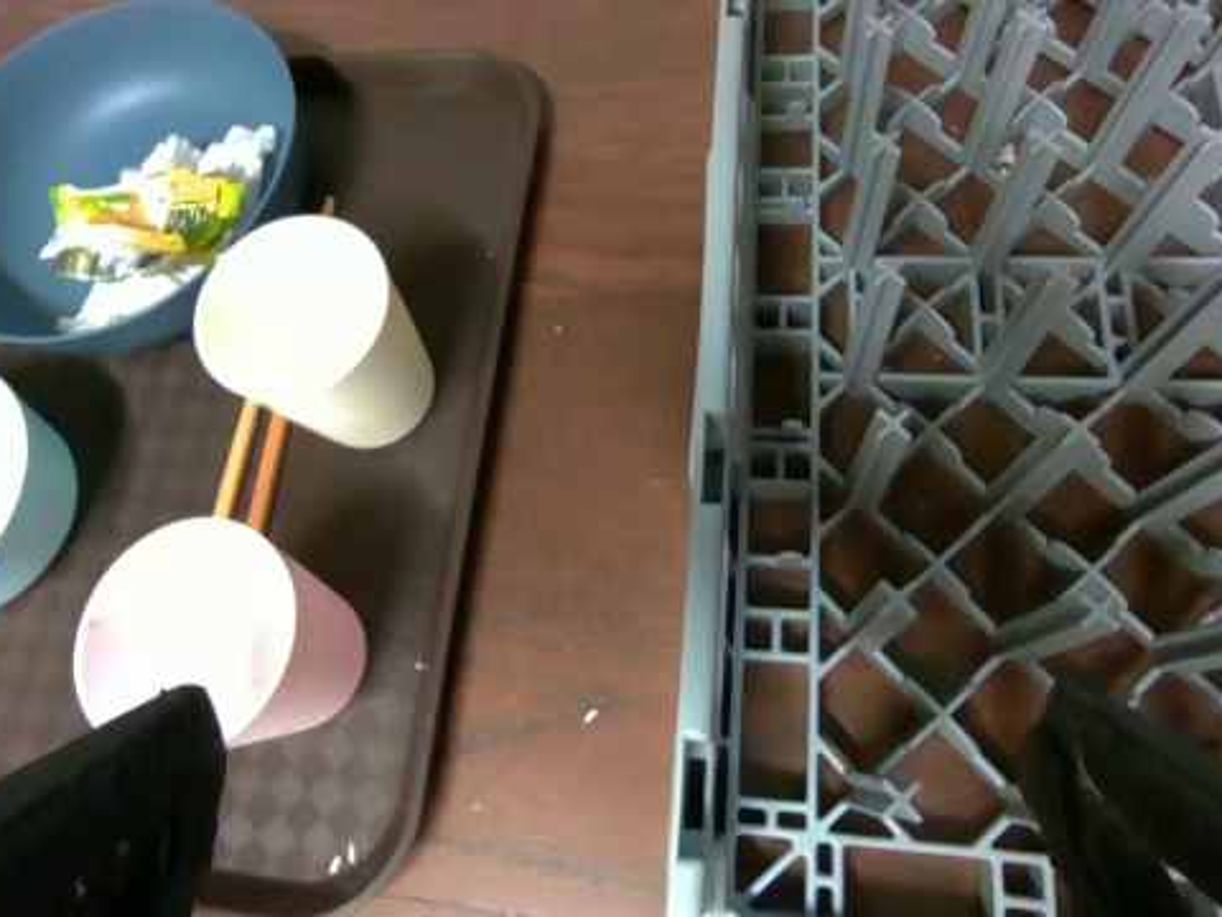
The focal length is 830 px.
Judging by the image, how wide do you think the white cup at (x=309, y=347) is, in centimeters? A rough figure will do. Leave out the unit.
7

